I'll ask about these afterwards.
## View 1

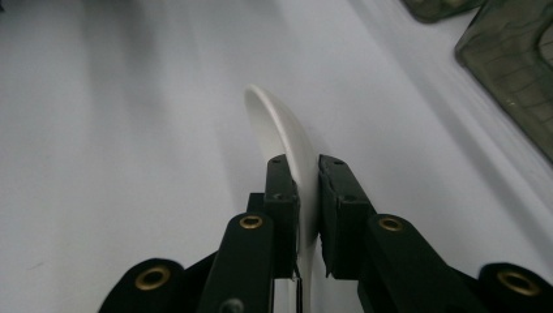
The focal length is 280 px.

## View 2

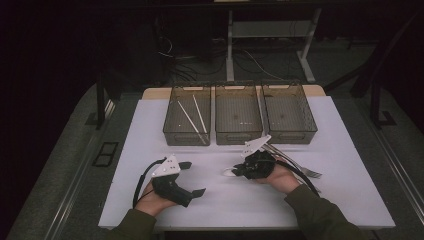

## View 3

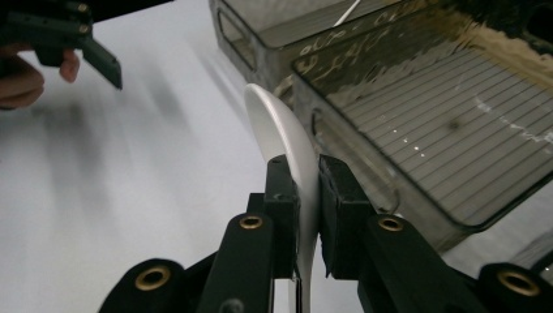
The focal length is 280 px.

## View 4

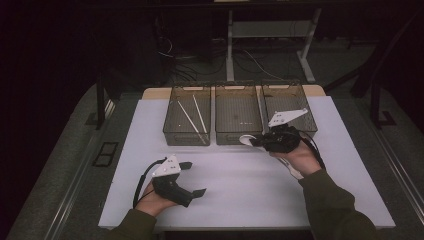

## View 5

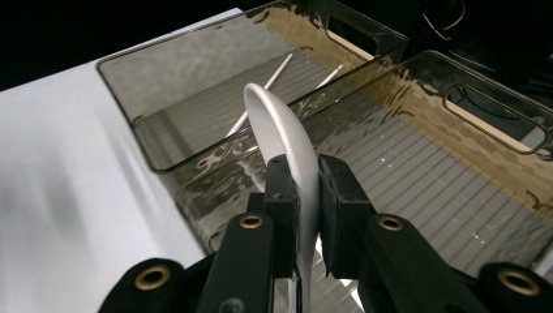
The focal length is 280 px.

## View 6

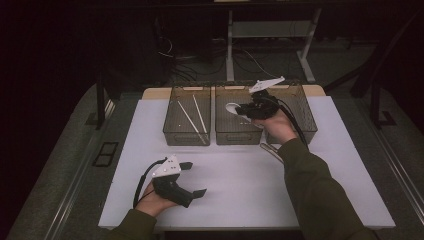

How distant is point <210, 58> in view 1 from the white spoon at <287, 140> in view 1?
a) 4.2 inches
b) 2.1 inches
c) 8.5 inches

a)

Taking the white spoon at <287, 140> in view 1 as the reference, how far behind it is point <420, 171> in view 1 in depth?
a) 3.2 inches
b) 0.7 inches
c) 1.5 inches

c)

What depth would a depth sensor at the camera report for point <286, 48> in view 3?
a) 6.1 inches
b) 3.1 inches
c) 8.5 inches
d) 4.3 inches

c)

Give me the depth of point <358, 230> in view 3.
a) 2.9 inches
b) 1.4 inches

a)

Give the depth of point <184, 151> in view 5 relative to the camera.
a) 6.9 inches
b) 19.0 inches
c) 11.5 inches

c)

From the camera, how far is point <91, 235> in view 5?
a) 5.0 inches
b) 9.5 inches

b)

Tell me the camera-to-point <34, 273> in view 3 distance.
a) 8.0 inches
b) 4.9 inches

a)

